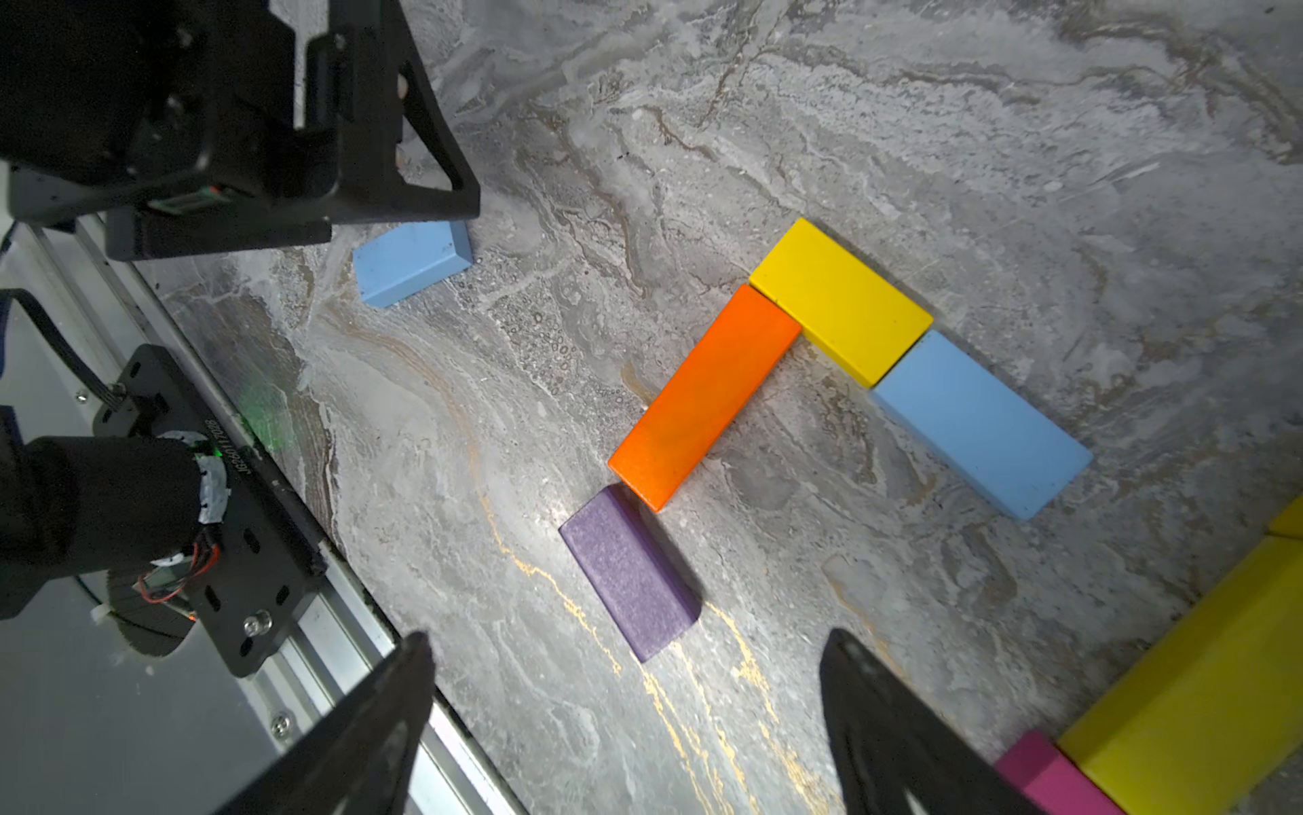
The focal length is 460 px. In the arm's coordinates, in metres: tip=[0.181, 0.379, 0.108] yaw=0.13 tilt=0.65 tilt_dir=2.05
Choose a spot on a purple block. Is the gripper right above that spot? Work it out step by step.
Purple block: at (653, 606)
Going straight down, the gripper lands at: (695, 563)
Error right in the image ≈ -0.015 m
Error up in the image ≈ -0.013 m
Image right, in the arm's axes = (cos(yaw), sin(yaw)) = (cos(0.13), sin(0.13)) = (0.992, 0.130)
Image up, in the arm's axes = (-sin(yaw), cos(yaw)) = (-0.130, 0.992)
Move = error right × image right + error up × image up = -0.015 × (0.992, 0.130) + (-0.013) × (-0.130, 0.992) = (-0.013, -0.015) m
Goal = tip + move = (0.181, 0.379) + (-0.013, -0.015) = (0.168, 0.364) m
Length of the move = √((-0.013)² + (-0.015)²) = 0.01985 m
Lined up (within 0.02 m)? 0.01985 < 0.02, so yes
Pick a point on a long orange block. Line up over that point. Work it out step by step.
Long orange block: at (748, 337)
Going straight down, the gripper lands at: (695, 563)
Error right in the image ≈ 0.025 m
Error up in the image ≈ 0.085 m
Image right, in the arm's axes = (cos(yaw), sin(yaw)) = (cos(0.13), sin(0.13)) = (0.992, 0.130)
Image up, in the arm's axes = (-sin(yaw), cos(yaw)) = (-0.130, 0.992)
Move = error right × image right + error up × image up = 0.025 × (0.992, 0.130) + 0.085 × (-0.130, 0.992) = (0.014, 0.088) m
Goal = tip + move = (0.181, 0.379) + (0.014, 0.088) = (0.195, 0.467) m
Length of the move = √(0.014² + 0.088²) = 0.089 m
Lined up to begin with (within 0.02 m)? 0.089 ≥ 0.02, so no
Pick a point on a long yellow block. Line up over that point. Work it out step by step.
Long yellow block: at (862, 320)
Going straight down, the gripper lands at: (695, 563)
Error right in the image ≈ 0.066 m
Error up in the image ≈ 0.088 m
Image right, in the arm's axes = (cos(yaw), sin(yaw)) = (cos(0.13), sin(0.13)) = (0.992, 0.130)
Image up, in the arm's axes = (-sin(yaw), cos(yaw)) = (-0.130, 0.992)
Move = error right × image right + error up × image up = 0.066 × (0.992, 0.130) + 0.088 × (-0.130, 0.992) = (0.054, 0.096) m
Goal = tip + move = (0.181, 0.379) + (0.054, 0.096) = (0.235, 0.475) m
Length of the move = √(0.054² + 0.096²) = 0.110 m
Lined up to begin with (within 0.02 m)? 0.110 ≥ 0.02, so no
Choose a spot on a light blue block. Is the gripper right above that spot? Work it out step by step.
Light blue block: at (993, 437)
Going straight down, the gripper lands at: (695, 563)
Error right in the image ≈ 0.103 m
Error up in the image ≈ 0.047 m
Image right, in the arm's axes = (cos(yaw), sin(yaw)) = (cos(0.13), sin(0.13)) = (0.992, 0.130)
Image up, in the arm's axes = (-sin(yaw), cos(yaw)) = (-0.130, 0.992)
Move = error right × image right + error up × image up = 0.103 × (0.992, 0.130) + 0.047 × (-0.130, 0.992) = (0.096, 0.060) m
Goal = tip + move = (0.181, 0.379) + (0.096, 0.060) = (0.277, 0.439) m
Length of the move = √(0.096² + 0.060²) = 0.113 m
Lined up (within 0.02 m)? 0.113 ≥ 0.02, so no
